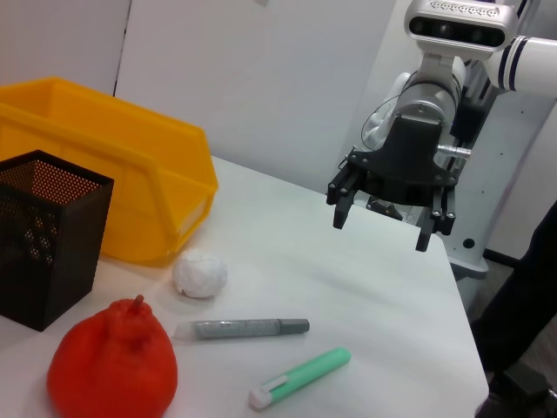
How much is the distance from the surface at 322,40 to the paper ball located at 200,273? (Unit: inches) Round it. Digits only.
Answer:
20
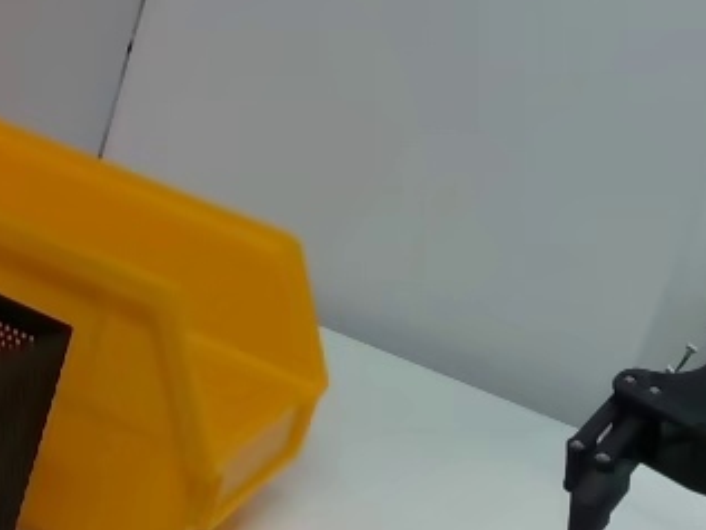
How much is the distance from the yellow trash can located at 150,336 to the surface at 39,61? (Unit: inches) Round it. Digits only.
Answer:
15
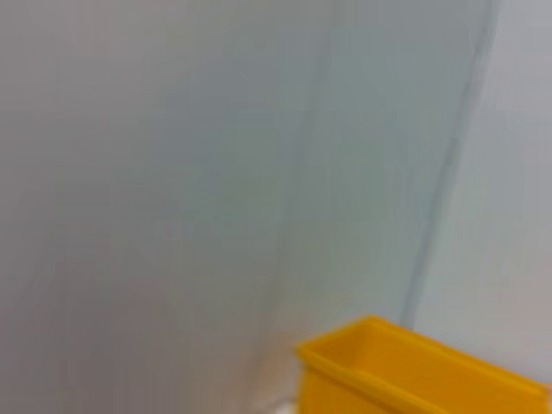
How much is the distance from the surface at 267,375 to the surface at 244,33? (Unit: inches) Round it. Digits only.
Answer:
15
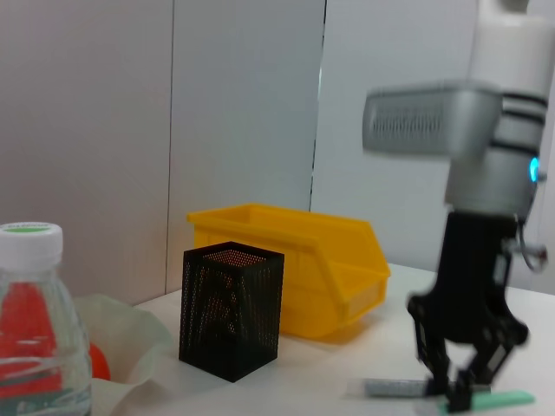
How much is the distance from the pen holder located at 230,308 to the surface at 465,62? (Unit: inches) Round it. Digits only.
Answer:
25
